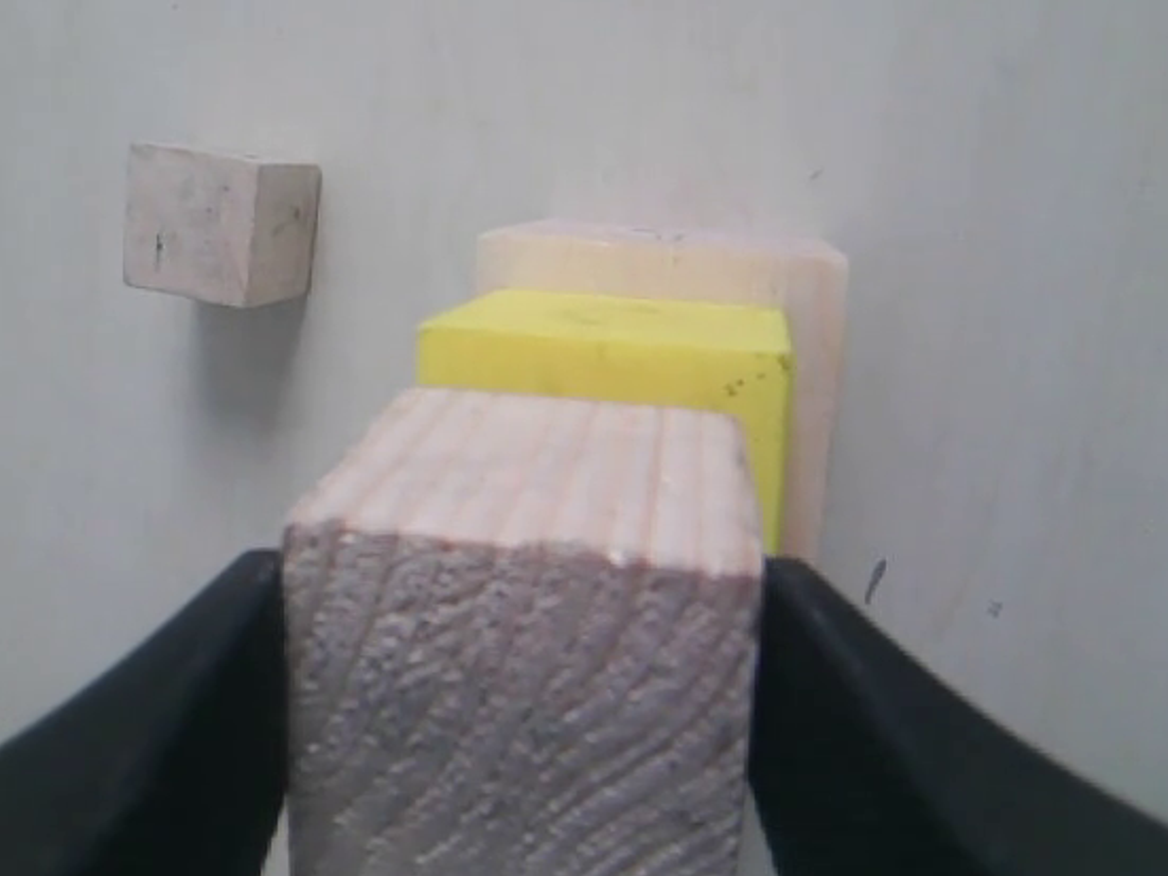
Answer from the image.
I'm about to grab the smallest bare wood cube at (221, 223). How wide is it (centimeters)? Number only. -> 5.3
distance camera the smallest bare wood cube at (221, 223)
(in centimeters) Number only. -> 28.1
